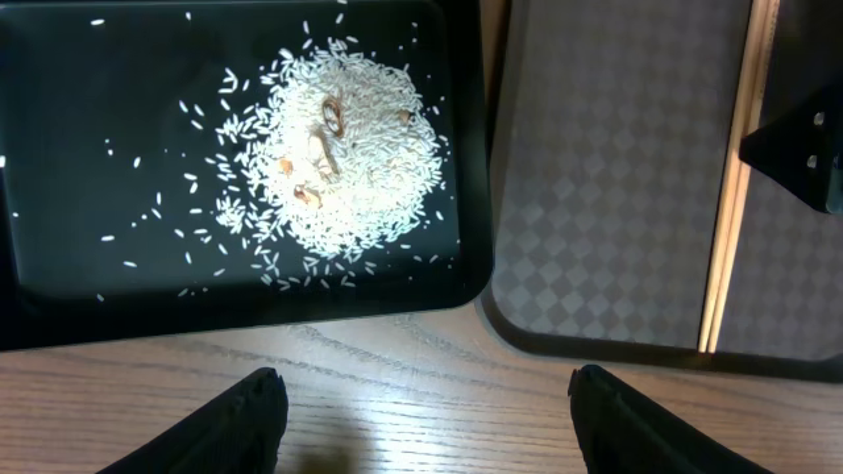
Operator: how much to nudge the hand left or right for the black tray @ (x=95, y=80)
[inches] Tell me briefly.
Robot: About 7.2 inches left.
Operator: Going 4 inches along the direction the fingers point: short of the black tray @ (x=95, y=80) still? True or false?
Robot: true
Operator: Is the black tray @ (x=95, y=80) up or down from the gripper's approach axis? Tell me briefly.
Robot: Shift up.
